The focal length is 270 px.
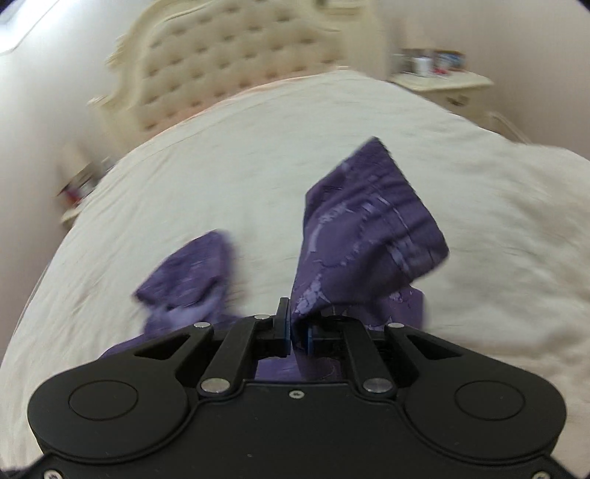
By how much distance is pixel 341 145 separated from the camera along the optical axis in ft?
2.273

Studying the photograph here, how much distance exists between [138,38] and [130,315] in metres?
1.512

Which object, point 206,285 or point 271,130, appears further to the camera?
point 271,130

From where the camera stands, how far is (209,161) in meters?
0.929

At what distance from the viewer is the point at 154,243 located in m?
0.668

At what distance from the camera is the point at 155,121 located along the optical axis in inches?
53.95

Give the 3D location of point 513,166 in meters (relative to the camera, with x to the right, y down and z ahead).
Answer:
(0.356, -0.128, 0.335)

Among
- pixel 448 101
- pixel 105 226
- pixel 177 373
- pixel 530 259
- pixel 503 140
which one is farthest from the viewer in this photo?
pixel 448 101

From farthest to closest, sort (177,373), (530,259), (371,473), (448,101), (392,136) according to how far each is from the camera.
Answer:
(448,101) > (392,136) > (530,259) > (177,373) > (371,473)

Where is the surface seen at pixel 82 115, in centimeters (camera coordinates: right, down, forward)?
(-145.1, -87.0, 127.1)

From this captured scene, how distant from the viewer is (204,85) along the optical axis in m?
1.282

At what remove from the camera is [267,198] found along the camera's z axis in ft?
2.088

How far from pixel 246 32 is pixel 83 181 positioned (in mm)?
1454

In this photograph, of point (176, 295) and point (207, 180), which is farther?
point (207, 180)

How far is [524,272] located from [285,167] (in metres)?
0.607

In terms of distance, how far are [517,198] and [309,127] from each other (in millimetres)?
697

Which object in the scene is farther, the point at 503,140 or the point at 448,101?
the point at 448,101

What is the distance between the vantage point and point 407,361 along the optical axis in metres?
0.068

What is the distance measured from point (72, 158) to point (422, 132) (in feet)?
6.617

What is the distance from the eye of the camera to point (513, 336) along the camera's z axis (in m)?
0.206

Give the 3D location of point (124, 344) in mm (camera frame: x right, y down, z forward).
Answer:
(-335, 195, 430)

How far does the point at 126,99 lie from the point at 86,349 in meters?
1.481

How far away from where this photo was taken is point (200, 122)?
1229 millimetres
